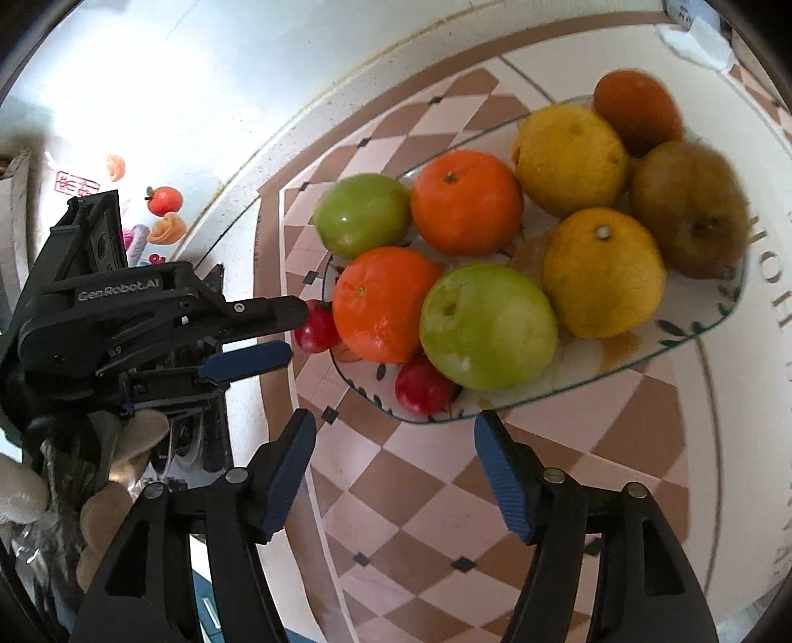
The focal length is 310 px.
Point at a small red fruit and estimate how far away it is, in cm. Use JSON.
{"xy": [422, 386], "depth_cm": 14.4}
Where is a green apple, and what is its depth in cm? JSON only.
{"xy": [488, 326], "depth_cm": 10.7}
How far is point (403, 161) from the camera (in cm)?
22.3
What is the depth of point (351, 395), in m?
0.213
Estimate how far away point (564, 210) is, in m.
0.117
